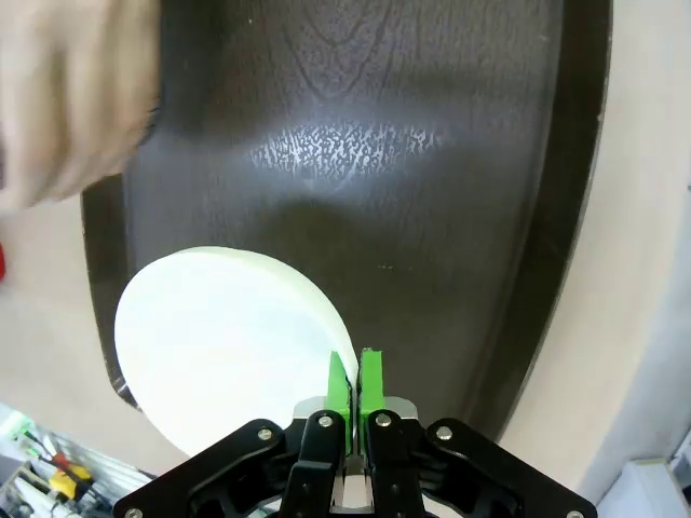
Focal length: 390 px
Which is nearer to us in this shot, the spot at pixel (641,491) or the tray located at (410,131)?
That's the tray located at (410,131).
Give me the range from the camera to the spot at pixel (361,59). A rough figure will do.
About 18 cm.
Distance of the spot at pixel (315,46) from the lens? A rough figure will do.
It's roughly 18 cm from the lens.
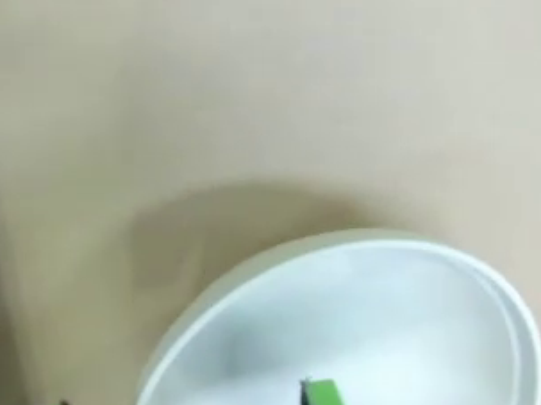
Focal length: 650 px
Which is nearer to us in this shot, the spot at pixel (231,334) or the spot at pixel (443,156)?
That's the spot at pixel (231,334).
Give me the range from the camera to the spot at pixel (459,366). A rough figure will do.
About 19 cm.
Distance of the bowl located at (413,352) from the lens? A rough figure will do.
It's roughly 19 cm from the lens.
